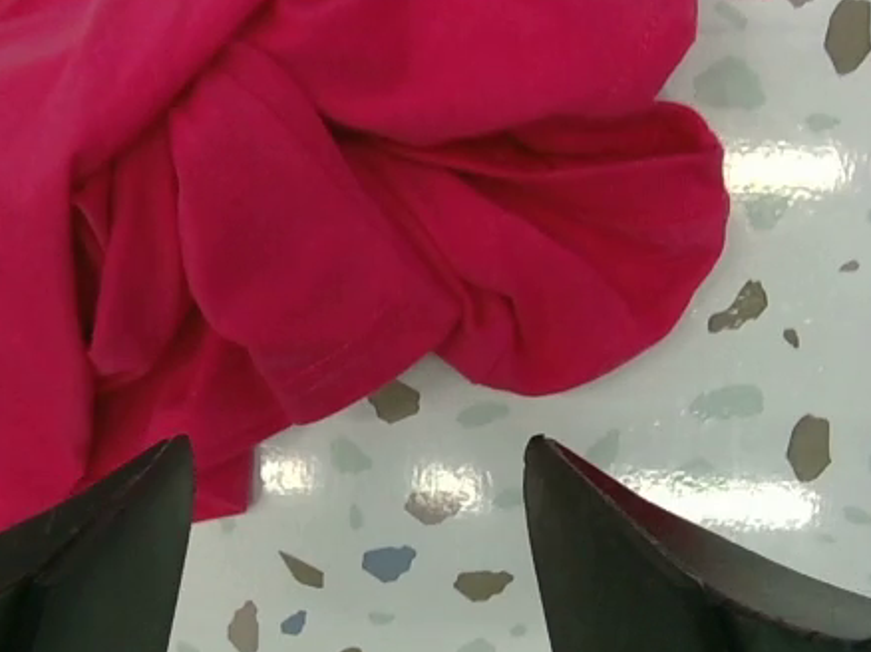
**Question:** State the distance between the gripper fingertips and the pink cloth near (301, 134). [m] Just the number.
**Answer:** 0.09

